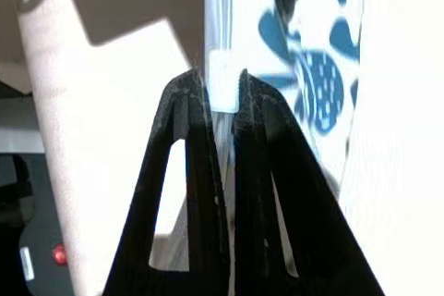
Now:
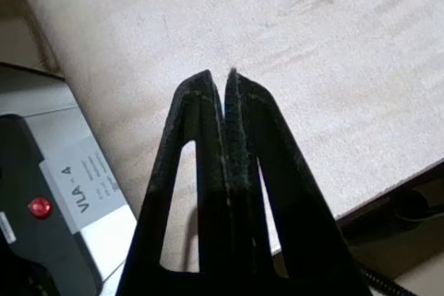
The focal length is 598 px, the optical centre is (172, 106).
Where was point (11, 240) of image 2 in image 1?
[29, 277]
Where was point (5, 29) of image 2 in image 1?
hidden
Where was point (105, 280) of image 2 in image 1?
out of view
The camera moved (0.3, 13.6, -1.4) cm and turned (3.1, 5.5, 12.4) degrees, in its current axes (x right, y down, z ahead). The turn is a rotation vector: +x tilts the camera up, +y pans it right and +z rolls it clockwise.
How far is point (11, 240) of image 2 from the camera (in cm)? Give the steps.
Same point in image 1: (29, 277)
Lens distortion: small
Without the rotation = (29, 277) rotated by (-3.1, -5.5, -12.4) degrees = (10, 352)
Disparity in y = 352 − 240 = 112 px
Pixels from centre = 352 − 106 = 246 px
Depth = (focal length × move down − pixels from centre × move ahead) ÷ disparity = (598 × 13.6 − 246 × (-1.4)) ÷ 112 = (8132.8 − (-344.4)) ÷ 112 = 8477.2 ÷ 112 = 75.7 cm
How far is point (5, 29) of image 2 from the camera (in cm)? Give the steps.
Same point in image 1: hidden, so can't triangulate
Depth ≈ 110.9 cm
